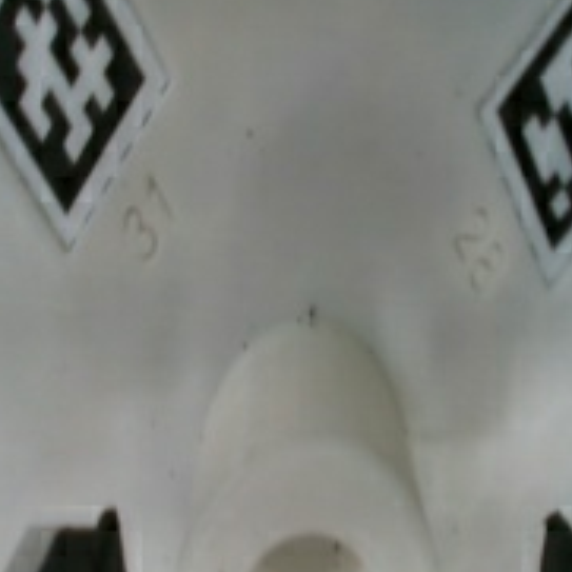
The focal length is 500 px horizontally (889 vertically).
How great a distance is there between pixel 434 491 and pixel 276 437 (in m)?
0.044

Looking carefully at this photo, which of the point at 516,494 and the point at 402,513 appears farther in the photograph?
the point at 516,494

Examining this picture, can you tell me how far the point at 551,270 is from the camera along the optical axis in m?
0.094

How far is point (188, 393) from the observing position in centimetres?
9.8

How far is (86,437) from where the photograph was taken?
9.9 centimetres

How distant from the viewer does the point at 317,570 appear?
0.099m

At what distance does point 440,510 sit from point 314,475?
4.3 cm

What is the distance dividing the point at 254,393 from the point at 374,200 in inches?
1.16

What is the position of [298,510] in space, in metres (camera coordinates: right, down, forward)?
(0.002, 0.019, 0.074)

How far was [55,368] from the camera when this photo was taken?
0.315 ft

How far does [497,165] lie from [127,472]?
78 mm

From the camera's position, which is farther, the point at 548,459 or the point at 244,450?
the point at 548,459

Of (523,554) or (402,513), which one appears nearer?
(402,513)

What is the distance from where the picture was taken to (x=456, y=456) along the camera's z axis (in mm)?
101

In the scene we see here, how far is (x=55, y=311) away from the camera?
94 millimetres

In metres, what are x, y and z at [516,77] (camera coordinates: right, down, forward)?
(0.040, -0.020, 0.087)

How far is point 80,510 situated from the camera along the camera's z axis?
10.2 centimetres

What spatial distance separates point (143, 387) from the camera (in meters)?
0.097

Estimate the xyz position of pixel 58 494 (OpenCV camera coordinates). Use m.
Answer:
(-0.045, 0.024, 0.101)

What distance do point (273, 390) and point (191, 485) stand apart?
0.092 ft

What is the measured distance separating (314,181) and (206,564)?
4.1cm
